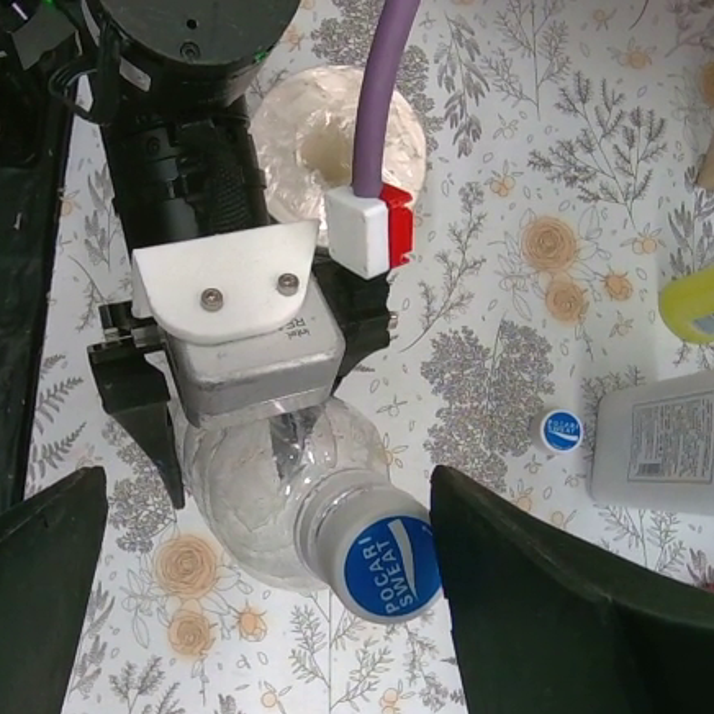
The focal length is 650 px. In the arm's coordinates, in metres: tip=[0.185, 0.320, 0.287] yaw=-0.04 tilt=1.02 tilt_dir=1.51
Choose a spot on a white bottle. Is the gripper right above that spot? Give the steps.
White bottle: pixel (703, 442)
Where the gripper would land: (262, 485)
Offset right in the picture ≈ 0.225 m
Offset up in the picture ≈ 0.025 m
Picture right, in the arm's axes = (cos(yaw), sin(yaw)) = (cos(-0.04), sin(-0.04)) = (0.999, -0.040)
Picture up, in the arm's axes = (-sin(yaw), cos(yaw)) = (0.040, 0.999)
Move = offset right × picture right + offset up × picture up = 0.225 × (0.999, -0.040) + 0.025 × (0.040, 0.999) = (0.226, 0.016) m
Target = tip + move = (0.185, 0.320) + (0.226, 0.016) = (0.411, 0.336) m
Distance to move = √(0.226² + 0.016²) = 0.227 m
Lined up (within 0.02 m)? 0.227 ≥ 0.02, so no
